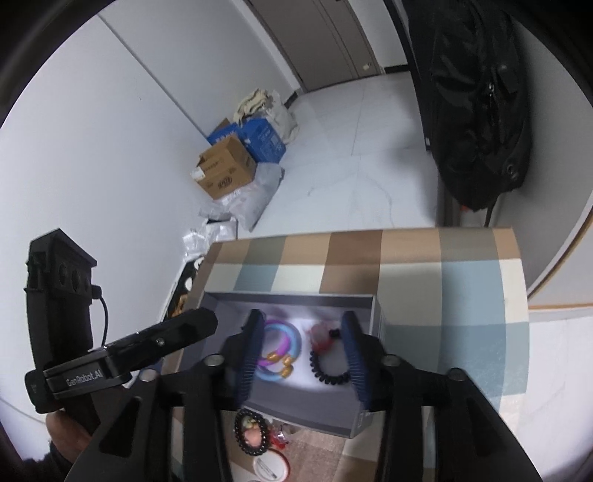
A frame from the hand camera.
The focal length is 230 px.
(1) please estimate depth for the doll charm at column 250, row 432
Answer in inches. Roughly is fine. Format: JSON
Solution: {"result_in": 7}
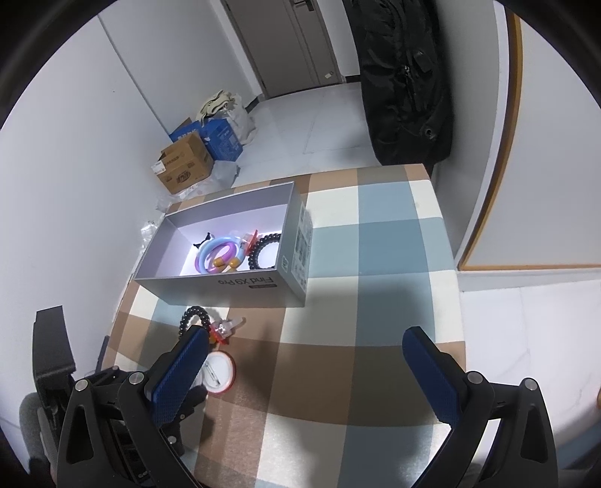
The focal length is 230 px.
(2) please estimate depth for point column 265, row 413
Answer in inches. Roughly is fine. Format: JSON
Solution: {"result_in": 6}
